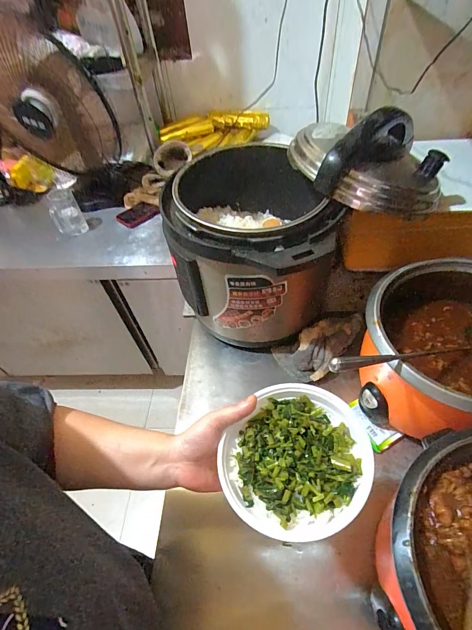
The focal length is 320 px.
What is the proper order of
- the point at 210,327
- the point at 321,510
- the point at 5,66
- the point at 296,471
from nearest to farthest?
the point at 321,510, the point at 296,471, the point at 210,327, the point at 5,66

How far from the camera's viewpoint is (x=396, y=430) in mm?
572

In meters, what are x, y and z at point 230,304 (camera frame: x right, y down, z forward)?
(-0.006, -0.011, 0.645)

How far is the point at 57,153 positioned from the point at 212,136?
536mm

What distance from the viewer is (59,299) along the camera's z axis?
112.6cm

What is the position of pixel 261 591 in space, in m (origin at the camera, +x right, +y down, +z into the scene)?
(0.042, 0.448, 0.443)

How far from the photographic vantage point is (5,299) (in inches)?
44.59

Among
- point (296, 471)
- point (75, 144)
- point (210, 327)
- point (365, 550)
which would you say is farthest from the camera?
point (75, 144)

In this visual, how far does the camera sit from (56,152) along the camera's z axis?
1179 mm

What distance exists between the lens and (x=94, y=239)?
112.6 centimetres

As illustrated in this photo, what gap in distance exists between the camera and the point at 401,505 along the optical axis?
0.320 m

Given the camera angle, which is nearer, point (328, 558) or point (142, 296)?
point (328, 558)

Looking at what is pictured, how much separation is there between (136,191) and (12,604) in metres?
1.128

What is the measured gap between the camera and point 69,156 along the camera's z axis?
121.6cm

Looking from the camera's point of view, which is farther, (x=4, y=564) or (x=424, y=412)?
(x=424, y=412)

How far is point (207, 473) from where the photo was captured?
35.1 cm

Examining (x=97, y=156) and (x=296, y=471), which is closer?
(x=296, y=471)

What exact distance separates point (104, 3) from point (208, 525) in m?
1.421

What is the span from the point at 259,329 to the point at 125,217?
736 millimetres

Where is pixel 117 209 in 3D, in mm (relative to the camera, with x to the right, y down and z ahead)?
(-388, -332, 1166)

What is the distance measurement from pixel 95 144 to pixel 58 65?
0.272 metres

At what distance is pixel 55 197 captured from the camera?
103.4 cm

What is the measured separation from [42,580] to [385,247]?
33.32 inches
